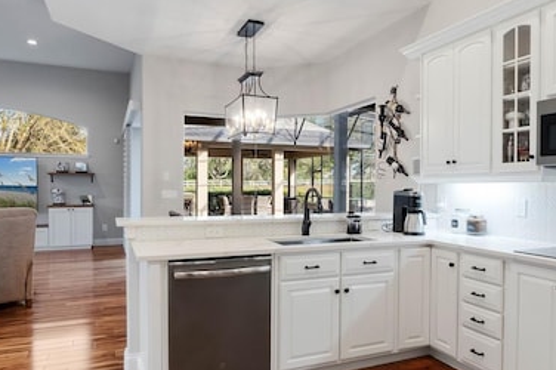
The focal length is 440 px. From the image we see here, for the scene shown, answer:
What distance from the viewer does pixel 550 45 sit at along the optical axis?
2519mm

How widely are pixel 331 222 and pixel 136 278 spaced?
1.57 m

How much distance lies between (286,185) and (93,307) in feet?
17.2

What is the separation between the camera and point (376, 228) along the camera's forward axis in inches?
152

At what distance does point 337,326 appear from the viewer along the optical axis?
294 centimetres

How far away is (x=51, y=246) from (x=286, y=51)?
247 inches

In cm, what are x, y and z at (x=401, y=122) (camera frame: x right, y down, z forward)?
(120, -60, 420)

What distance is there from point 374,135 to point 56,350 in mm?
3531

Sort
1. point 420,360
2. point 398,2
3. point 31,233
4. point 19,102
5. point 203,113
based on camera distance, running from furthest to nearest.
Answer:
1. point 19,102
2. point 203,113
3. point 31,233
4. point 398,2
5. point 420,360

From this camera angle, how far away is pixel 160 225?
3.20 metres

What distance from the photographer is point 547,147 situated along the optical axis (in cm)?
251

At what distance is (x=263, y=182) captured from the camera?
926cm

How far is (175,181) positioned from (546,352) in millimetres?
4640

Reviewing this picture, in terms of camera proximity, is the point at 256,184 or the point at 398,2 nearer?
the point at 398,2

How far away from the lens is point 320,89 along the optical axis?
5898 mm

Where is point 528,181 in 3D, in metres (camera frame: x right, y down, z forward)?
(1.60, -0.02, 2.70)

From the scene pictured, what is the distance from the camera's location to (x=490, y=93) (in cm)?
292

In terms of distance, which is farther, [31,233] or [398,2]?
[31,233]

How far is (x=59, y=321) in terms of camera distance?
14.2 feet

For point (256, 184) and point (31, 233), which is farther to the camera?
point (256, 184)

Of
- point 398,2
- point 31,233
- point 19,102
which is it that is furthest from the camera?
point 19,102

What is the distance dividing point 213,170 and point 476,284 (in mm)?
7302

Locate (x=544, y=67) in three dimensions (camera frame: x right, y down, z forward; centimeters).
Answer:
(161, -70, 255)
